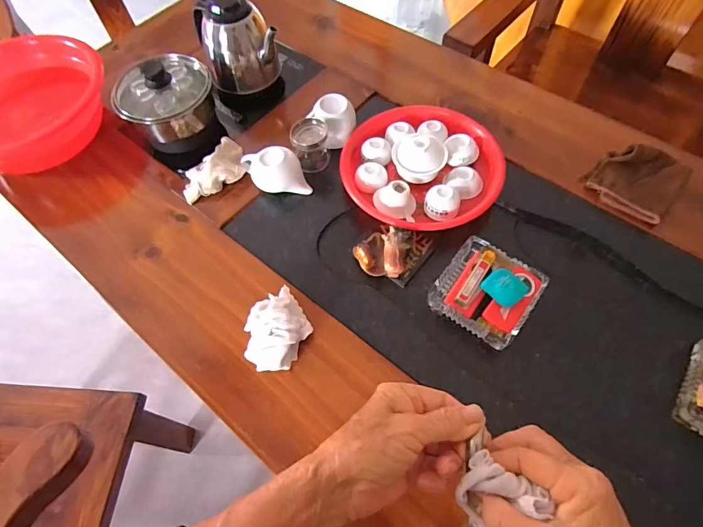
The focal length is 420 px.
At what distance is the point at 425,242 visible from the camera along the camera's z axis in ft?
2.057

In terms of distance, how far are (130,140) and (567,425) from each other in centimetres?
85.9

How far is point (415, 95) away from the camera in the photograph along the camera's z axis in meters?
0.783

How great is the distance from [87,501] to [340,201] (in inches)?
28.87

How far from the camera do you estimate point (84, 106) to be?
749 millimetres

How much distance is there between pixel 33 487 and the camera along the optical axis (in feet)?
1.790

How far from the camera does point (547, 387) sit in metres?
0.524

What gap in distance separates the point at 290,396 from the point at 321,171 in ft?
1.213

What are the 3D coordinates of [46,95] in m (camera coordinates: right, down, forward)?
(-0.599, -0.330, 0.816)

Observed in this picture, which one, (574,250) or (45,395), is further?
(45,395)

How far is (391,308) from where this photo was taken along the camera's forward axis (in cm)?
58.0

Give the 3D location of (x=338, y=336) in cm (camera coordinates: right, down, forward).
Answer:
(-1.8, 9.8, 55.9)

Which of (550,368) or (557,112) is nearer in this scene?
(550,368)

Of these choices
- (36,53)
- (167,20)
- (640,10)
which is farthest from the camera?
(640,10)

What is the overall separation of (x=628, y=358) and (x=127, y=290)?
27.24 inches

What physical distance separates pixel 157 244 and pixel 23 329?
1.110 m

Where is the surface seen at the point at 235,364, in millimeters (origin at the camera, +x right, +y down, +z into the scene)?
(-154, 134, 551)

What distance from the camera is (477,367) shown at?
0.537m

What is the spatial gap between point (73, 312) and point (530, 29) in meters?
1.798

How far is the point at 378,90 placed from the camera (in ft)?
2.586

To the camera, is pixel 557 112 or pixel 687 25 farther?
pixel 687 25

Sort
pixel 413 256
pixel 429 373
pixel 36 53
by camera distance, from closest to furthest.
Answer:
1. pixel 429 373
2. pixel 413 256
3. pixel 36 53

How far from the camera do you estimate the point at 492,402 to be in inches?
20.09
